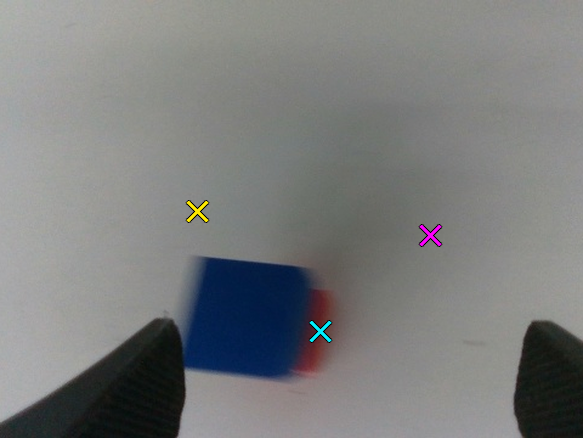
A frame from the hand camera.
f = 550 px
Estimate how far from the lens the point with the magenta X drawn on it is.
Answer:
387 millimetres.
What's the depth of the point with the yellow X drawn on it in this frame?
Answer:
411 millimetres.
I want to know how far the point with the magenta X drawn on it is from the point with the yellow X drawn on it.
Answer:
171 millimetres.
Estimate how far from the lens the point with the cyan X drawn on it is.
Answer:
379 millimetres.
